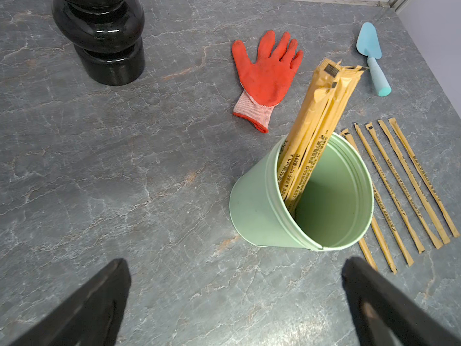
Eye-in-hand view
Query: If the photo were rotated 90 degrees clockwise, which would be further right: the red glove at pixel (x=265, y=76) or the mint-green cup at pixel (x=267, y=224)? Answer in JSON.
Result: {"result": "the red glove"}
Query: If y increases upward from the bottom of the image, is the y of the red glove at pixel (x=265, y=76) minus the y of the mint-green cup at pixel (x=267, y=224) negative or positive? Answer in JSON.
Result: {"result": "positive"}
Query: Would the mint-green cup at pixel (x=267, y=224) need a longer hook than the red glove at pixel (x=265, y=76) to pull it in to the camera? Answer in JSON.
Result: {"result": "no"}
Query: Using a depth slice that isolates whichever of the red glove at pixel (x=265, y=76) and the mint-green cup at pixel (x=267, y=224) is nearer, would the slice exclude the mint-green cup at pixel (x=267, y=224)? Answer in JSON.
Result: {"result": "no"}
